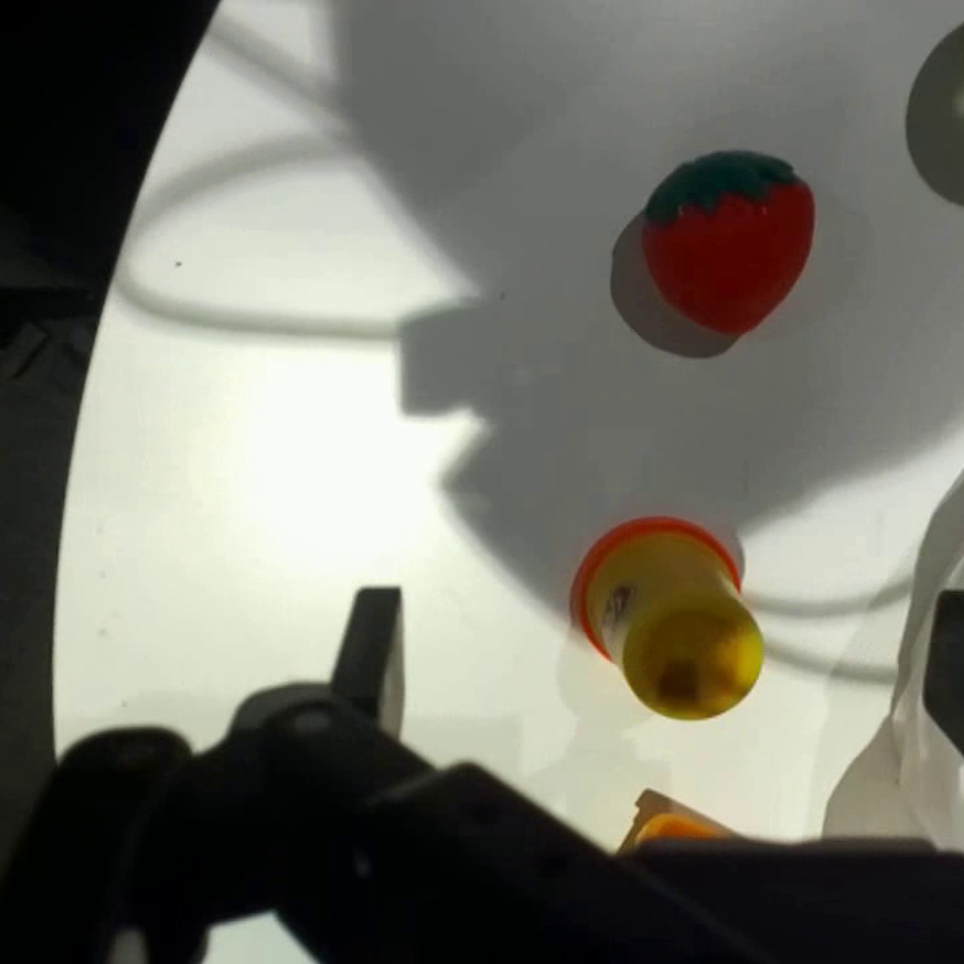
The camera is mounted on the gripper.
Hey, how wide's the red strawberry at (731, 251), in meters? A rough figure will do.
It measures about 0.05 m.
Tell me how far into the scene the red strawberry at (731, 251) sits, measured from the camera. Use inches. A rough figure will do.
10 in or so.
